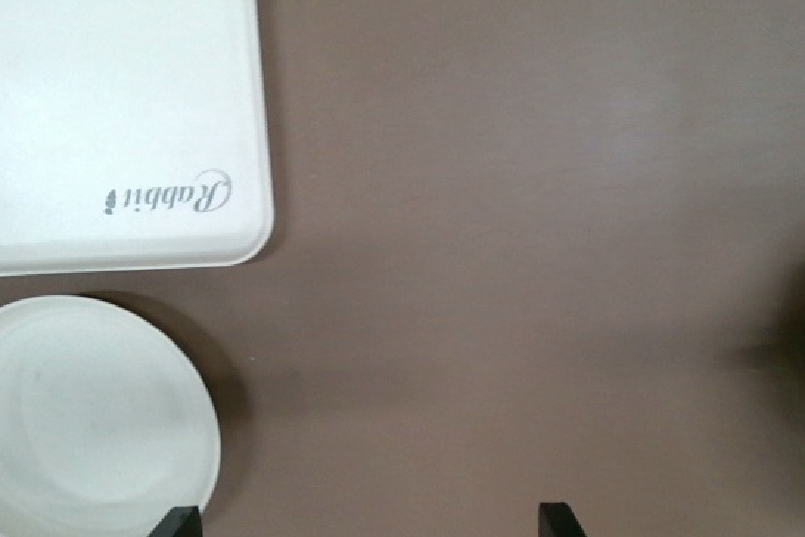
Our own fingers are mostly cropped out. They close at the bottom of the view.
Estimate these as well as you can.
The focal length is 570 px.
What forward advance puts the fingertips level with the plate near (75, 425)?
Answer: About 24.9 centimeters.
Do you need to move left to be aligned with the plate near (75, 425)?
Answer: yes
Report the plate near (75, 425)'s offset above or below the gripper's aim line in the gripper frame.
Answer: 5.7 centimeters down.
